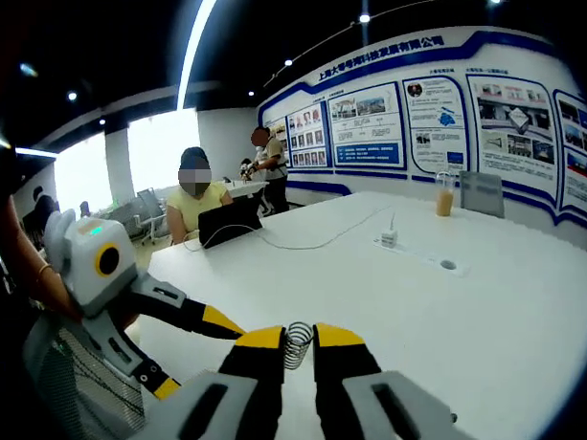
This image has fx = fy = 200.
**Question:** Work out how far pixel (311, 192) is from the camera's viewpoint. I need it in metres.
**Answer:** 3.600 metres.

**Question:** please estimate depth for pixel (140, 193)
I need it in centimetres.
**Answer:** 197.2 centimetres.

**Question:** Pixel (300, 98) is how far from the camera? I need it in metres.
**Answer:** 3.024 metres.

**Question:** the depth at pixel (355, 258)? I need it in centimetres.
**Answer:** 44.3 centimetres.

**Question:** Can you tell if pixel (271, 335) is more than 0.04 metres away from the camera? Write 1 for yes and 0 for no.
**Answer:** 1

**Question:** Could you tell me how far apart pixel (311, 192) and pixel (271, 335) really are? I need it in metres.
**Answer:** 3.573 metres.

